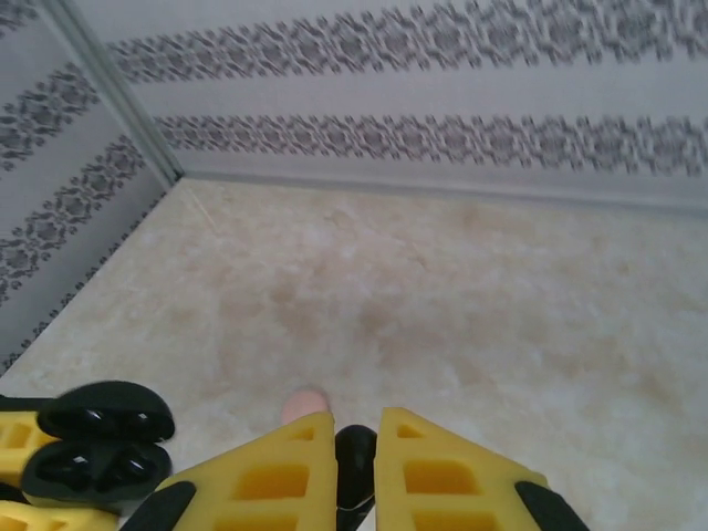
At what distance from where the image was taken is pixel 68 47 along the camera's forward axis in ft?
2.21

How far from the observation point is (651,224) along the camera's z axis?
1.634 ft

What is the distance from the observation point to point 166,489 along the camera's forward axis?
62mm

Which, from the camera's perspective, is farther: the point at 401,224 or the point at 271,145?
the point at 271,145

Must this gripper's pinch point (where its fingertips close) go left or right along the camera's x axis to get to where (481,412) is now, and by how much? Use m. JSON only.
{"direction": "right", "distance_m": 0.120}

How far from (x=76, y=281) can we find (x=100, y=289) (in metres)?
0.11

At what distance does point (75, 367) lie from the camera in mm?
576

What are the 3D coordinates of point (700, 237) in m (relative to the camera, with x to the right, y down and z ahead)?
(0.380, -0.036, 0.472)

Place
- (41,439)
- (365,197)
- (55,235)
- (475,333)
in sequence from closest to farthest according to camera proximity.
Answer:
(41,439) → (475,333) → (365,197) → (55,235)

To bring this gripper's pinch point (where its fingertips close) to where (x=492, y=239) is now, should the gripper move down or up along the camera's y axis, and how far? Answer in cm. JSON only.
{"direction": "up", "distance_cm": 7.4}

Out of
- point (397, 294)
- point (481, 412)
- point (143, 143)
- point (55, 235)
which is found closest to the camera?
point (481, 412)

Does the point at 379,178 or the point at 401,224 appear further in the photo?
the point at 379,178

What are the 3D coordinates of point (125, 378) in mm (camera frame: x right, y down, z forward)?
(-288, 137, 544)

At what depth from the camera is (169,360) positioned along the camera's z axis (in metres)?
0.55

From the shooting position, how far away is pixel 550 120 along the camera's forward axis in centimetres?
50.3

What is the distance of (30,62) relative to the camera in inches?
24.97

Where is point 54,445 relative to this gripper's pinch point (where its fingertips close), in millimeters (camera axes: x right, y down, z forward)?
(-109, 28, 62)

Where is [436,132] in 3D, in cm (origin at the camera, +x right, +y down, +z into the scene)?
(10.9, -18.3, 57.6)

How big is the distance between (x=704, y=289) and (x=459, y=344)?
0.817ft

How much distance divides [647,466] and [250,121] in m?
0.67

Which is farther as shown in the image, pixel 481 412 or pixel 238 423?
pixel 238 423

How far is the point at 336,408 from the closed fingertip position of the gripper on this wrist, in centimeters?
37.1

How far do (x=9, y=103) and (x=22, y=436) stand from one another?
0.66 meters

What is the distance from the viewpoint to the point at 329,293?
0.55 metres

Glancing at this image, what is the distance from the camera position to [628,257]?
1.568 ft

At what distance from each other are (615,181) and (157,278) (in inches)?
25.25

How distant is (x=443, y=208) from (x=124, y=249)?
0.53 meters
